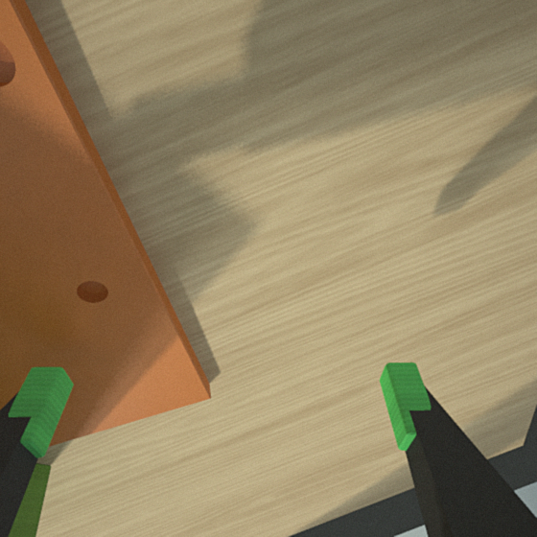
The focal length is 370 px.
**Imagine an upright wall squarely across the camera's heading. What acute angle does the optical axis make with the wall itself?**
41 deg

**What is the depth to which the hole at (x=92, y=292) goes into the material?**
4 millimeters

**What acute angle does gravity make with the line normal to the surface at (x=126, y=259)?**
0 deg

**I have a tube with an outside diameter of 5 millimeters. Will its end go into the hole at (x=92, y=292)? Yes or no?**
yes

